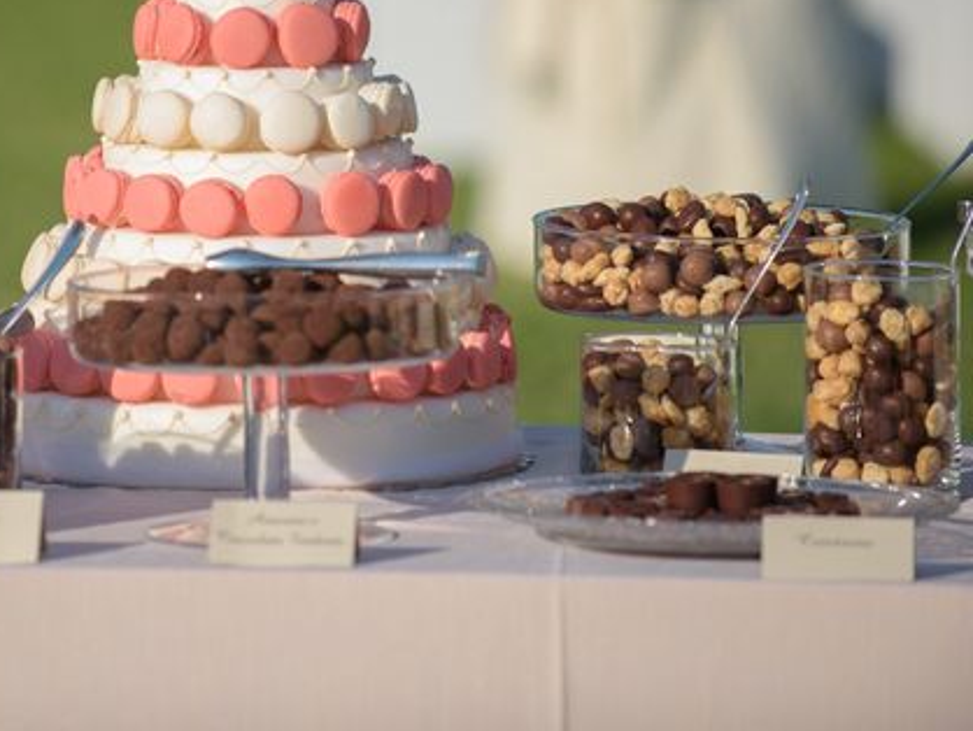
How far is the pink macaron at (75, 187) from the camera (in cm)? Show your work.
Edge pixels: (77, 155), (68, 220)
Actual size ≈ 6.7 cm
Apparent size = √((77 - 68)² + (220 - 155)²) = 66 px
Focal length ≈ 5060 px
Depth = focal length · actual size / apparent size = 5060 · 6.7 / 66 = 513.7 cm
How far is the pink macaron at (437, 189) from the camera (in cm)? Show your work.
Edge pixels: (431, 161), (440, 225)
Actual size ≈ 6.5 cm
Apparent size = √((440 - 431)² + (225 - 161)²) = 65 px
Depth = focal length · actual size / apparent size = 5060 · 6.5 / 65 = 506.0 cm
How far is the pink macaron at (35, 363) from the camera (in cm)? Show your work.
Edge pixels: (37, 327), (37, 392)
Actual size ≈ 6.5 cm
Apparent size = 392 - 327 = 65 px
Depth = focal length · actual size / apparent size = 5060 · 6.5 / 65 = 506.0 cm
